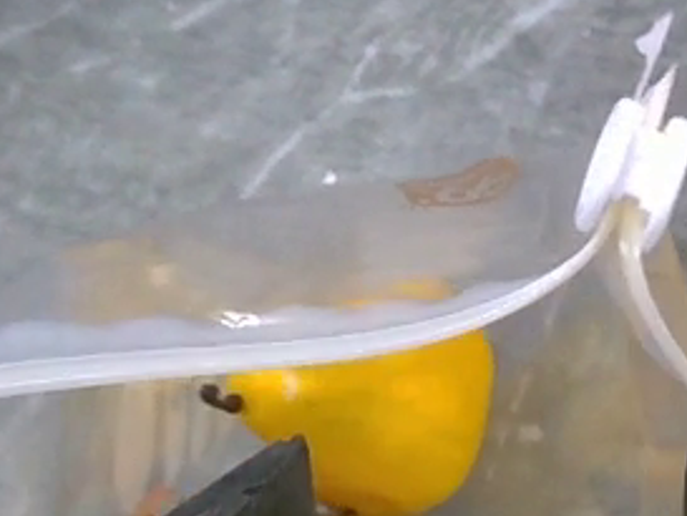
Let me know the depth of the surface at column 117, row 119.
~46.6 centimetres
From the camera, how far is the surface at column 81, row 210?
~45.3 centimetres
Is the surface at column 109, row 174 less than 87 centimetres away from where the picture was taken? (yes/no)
yes
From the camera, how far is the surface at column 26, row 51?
~49.1 centimetres
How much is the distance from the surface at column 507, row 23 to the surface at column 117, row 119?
~16.1 centimetres
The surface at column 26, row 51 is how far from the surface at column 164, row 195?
~9.7 centimetres
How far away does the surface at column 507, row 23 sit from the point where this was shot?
~43.8 centimetres
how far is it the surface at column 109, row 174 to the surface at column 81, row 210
~1.8 centimetres
